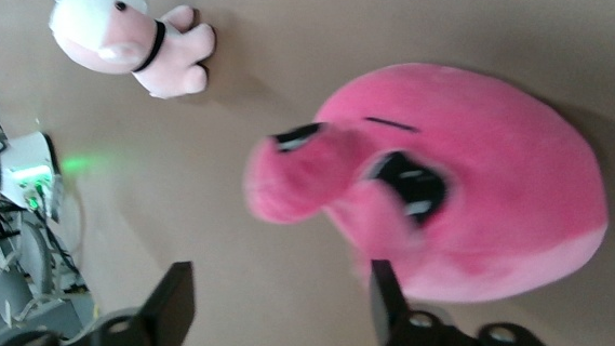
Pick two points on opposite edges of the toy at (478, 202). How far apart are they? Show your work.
Actual size ≈ 17.5 cm
Edge pixels: (317, 114), (586, 261)
Size in pixels = √((586 - 317)² + (261 - 114)²) = 307 px
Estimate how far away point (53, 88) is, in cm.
104.6
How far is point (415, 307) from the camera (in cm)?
38.1
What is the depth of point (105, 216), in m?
0.901
